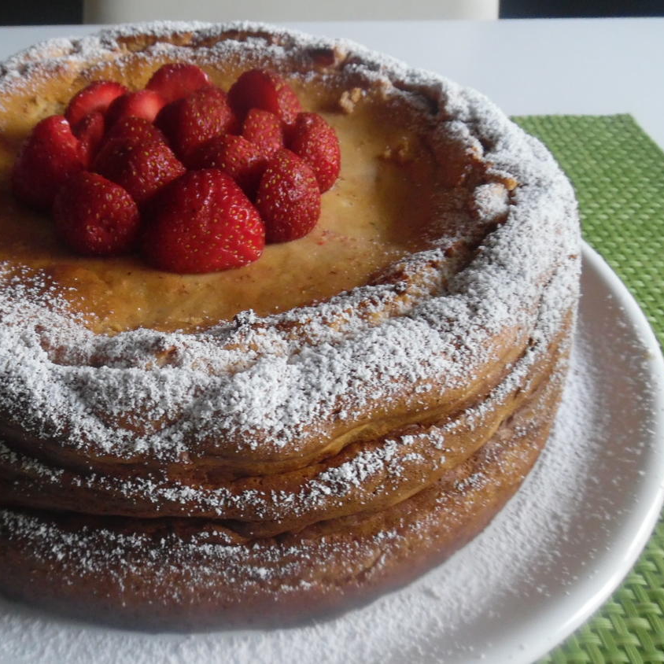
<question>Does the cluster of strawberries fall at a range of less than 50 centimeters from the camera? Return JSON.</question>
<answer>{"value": true}</answer>
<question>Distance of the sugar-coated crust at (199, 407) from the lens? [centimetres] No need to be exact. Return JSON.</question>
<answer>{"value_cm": 28}</answer>
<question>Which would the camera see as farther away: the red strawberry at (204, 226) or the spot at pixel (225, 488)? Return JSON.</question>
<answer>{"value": "red strawberry at (204, 226)"}</answer>
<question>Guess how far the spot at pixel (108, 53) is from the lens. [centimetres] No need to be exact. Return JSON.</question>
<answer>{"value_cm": 46}</answer>
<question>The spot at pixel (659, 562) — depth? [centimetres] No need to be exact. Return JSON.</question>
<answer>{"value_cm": 33}</answer>
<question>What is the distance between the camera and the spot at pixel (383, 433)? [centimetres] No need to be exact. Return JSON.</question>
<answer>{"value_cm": 30}</answer>
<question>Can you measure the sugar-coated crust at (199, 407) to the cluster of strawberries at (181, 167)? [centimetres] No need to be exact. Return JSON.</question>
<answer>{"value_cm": 10}</answer>
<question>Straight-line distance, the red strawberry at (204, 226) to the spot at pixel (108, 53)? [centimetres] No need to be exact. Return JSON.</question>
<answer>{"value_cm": 16}</answer>
